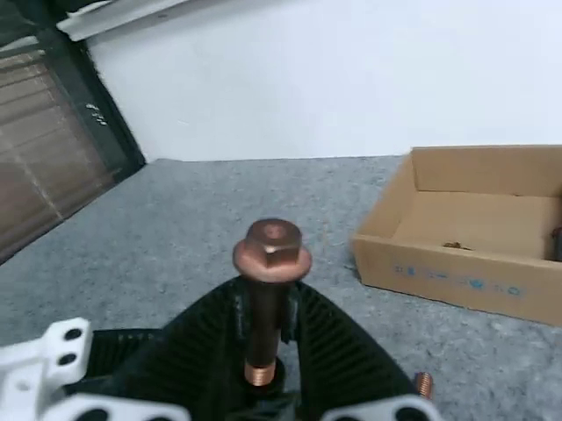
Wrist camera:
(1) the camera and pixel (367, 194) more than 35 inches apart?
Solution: no
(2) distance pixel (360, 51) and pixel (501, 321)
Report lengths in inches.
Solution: approx 12.7 inches
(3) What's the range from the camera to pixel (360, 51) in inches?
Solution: Around 17.8 inches.
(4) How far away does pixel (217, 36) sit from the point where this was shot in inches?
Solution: Pixel (217, 36) sits about 20.7 inches away.
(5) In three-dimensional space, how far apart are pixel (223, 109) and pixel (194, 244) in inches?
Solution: Around 9.2 inches, point to point.
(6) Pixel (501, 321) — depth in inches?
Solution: Roughly 10.5 inches.
